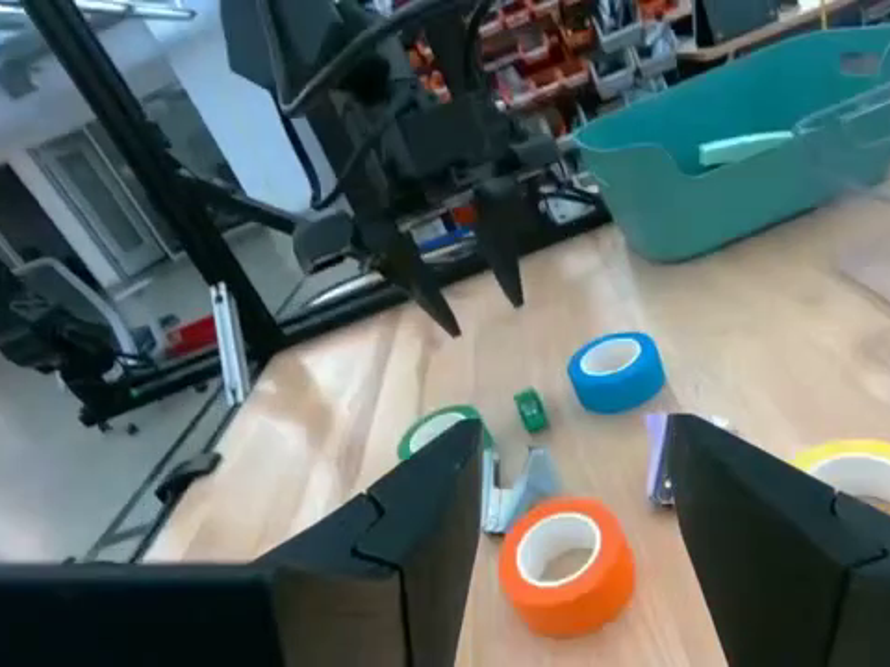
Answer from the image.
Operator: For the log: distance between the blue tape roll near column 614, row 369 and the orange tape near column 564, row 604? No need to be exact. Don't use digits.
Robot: one hundred ninety-nine millimetres
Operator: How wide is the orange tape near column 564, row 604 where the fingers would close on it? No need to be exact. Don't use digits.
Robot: fifty-nine millimetres
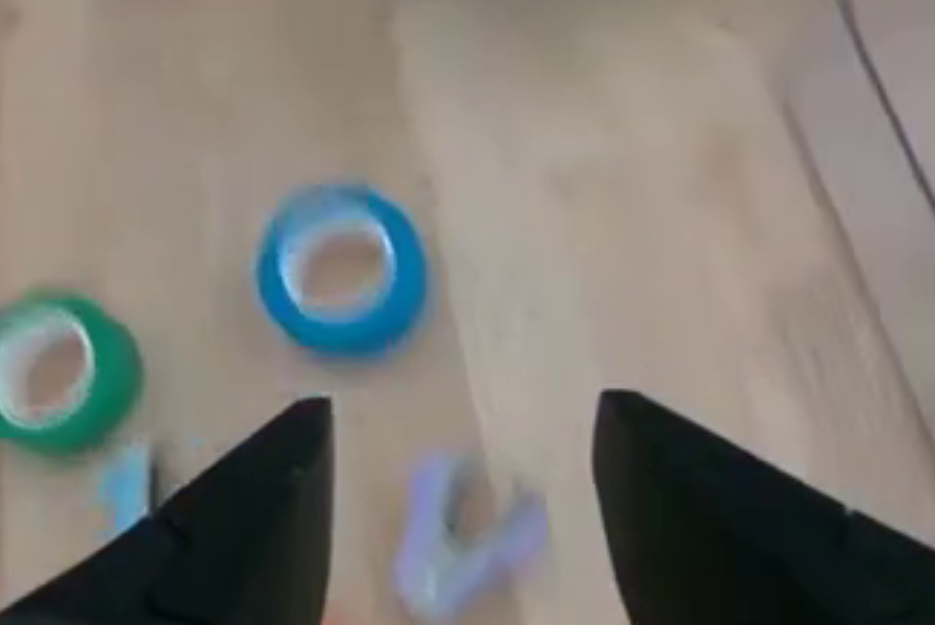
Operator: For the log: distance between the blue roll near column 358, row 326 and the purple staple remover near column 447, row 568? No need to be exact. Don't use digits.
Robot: eighty-eight millimetres
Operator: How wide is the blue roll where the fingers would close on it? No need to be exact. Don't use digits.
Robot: sixty-three millimetres
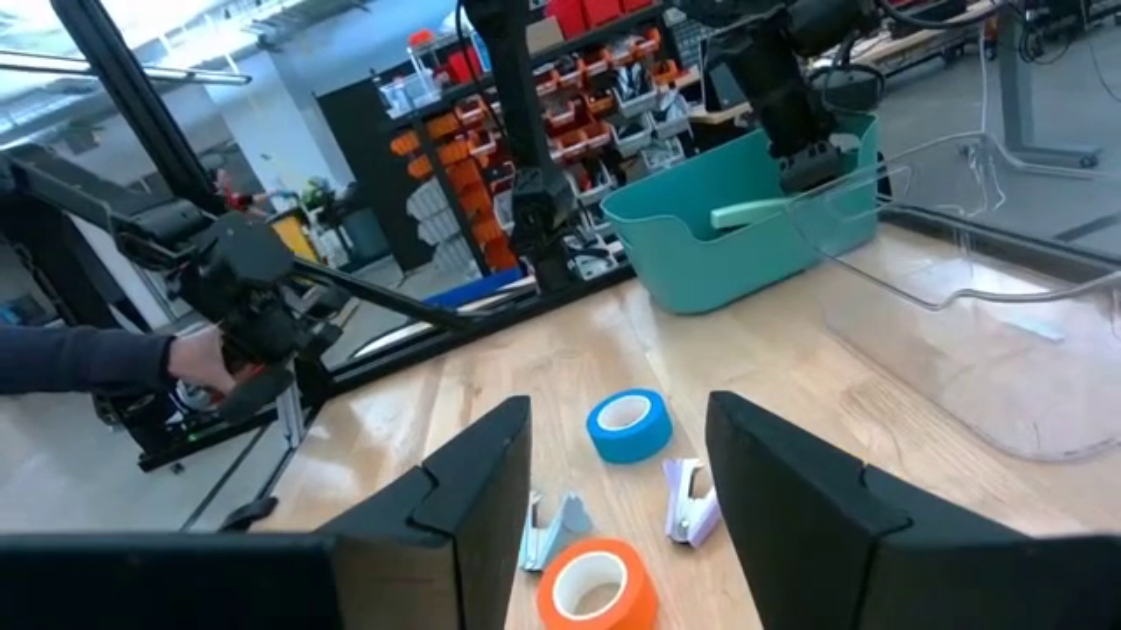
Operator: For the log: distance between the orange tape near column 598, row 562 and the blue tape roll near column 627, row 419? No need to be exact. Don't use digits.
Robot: one hundred forty-eight millimetres
